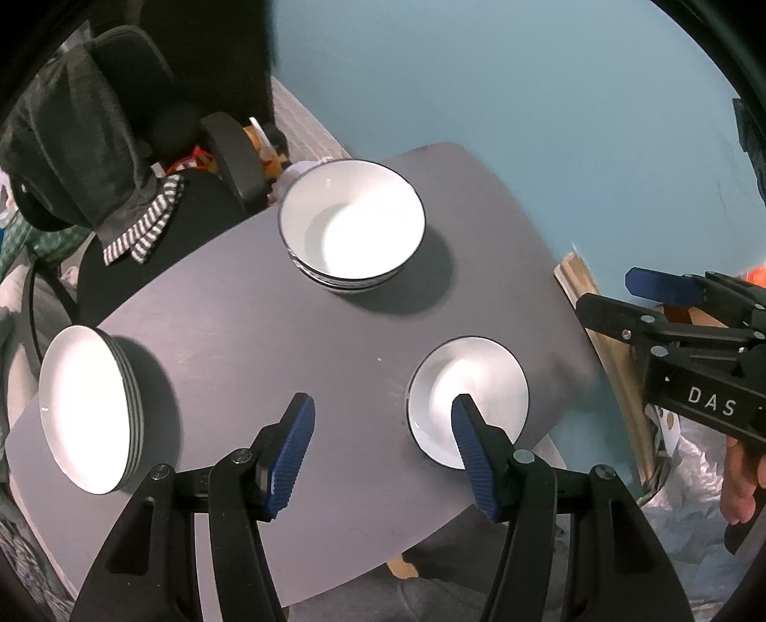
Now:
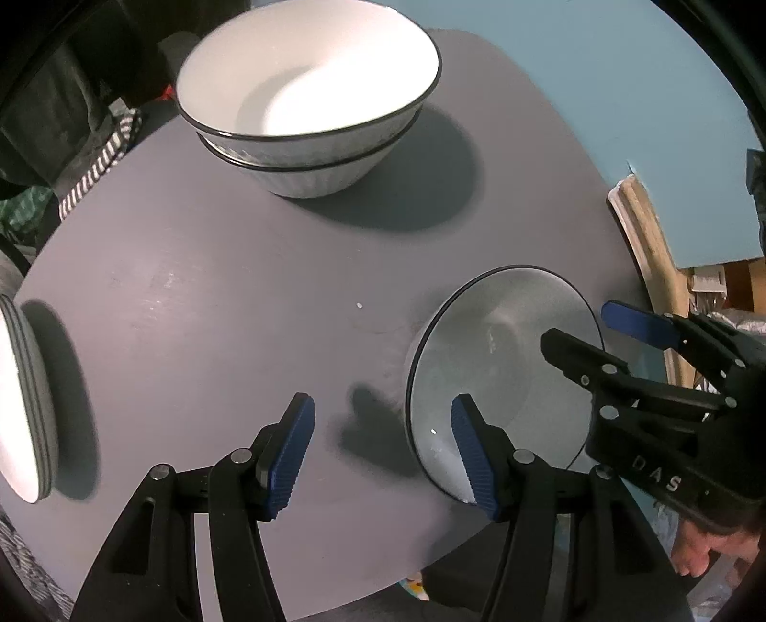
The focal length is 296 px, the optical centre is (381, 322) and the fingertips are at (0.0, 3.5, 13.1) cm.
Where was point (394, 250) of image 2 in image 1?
[399, 326]
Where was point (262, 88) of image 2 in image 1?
[319, 218]
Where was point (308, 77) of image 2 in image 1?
[346, 211]
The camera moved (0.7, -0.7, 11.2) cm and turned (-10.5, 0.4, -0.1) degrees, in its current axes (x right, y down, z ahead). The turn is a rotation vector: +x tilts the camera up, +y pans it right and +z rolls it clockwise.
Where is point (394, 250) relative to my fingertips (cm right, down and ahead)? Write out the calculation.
Match in image 1: (399, 326)
Lens distortion: too large to triangulate
Depth by eye ~ 16.0 cm
Right of the camera = (x - centre x) * depth / focal length = (394 - 381) * 16.0 / 296 = 0.7 cm
Down from the camera = (y - centre y) * depth / focal length = (250 - 322) * 16.0 / 296 = -3.9 cm
From the fingertips = (right, down, depth) - fingertips = (0.7, -3.9, 16.0) - (0.0, 3.5, 13.1) = (0.7, -7.4, 2.9) cm
Between the fingers? no
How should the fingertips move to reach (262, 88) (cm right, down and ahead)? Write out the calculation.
Match in image 1: (319, 218)
Lens distortion: too large to triangulate
Depth by eye ~ 11.9 cm
Right of the camera ~ -6.9 cm
Down from the camera ~ -13.5 cm
From the fingertips = (right, down, depth) - fingertips = (-6.9, -13.5, 11.9) - (0.0, 3.5, 13.1) = (-6.9, -17.0, -1.2) cm
Between the fingers? no
